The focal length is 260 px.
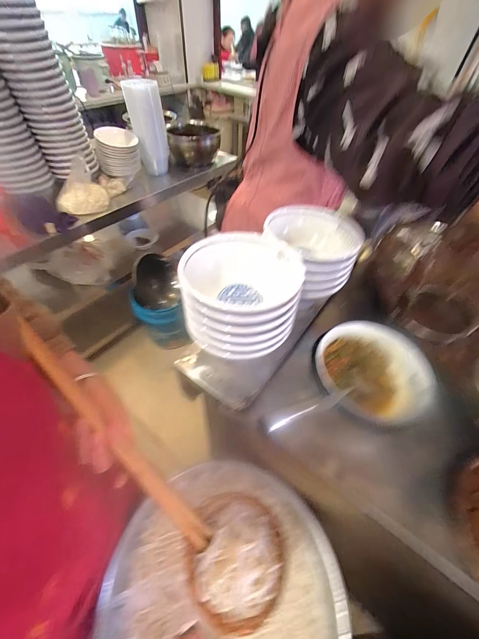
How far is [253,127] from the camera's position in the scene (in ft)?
2.249

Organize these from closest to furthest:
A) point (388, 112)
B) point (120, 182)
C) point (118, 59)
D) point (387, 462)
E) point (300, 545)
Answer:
point (388, 112)
point (387, 462)
point (300, 545)
point (120, 182)
point (118, 59)

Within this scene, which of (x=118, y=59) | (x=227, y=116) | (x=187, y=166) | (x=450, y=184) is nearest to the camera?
(x=450, y=184)

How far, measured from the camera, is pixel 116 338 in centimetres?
145.7

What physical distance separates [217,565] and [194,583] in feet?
0.117

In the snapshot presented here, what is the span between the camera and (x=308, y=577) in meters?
0.558

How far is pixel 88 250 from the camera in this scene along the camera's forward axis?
1177 millimetres

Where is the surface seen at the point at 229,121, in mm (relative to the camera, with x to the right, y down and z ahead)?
(-96, -1796, 2321)

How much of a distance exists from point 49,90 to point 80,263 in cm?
57.2

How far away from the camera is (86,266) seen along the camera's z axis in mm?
1096

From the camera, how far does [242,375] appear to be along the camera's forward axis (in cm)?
52.0

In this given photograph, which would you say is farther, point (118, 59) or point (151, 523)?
point (118, 59)

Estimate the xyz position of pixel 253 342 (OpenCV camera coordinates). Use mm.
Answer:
(22, 35, 411)

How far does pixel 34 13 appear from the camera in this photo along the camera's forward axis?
2.287 feet

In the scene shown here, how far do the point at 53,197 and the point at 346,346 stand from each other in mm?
1228

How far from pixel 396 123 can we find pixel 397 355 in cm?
39.8

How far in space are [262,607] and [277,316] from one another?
0.398m

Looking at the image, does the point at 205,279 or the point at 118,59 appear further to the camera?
the point at 118,59

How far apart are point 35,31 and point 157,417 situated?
4.627 ft

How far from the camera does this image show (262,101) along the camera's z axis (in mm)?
626

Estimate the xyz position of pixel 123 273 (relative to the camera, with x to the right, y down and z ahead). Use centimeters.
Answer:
(-57.1, -22.9, 127.2)

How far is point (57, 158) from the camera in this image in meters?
0.970
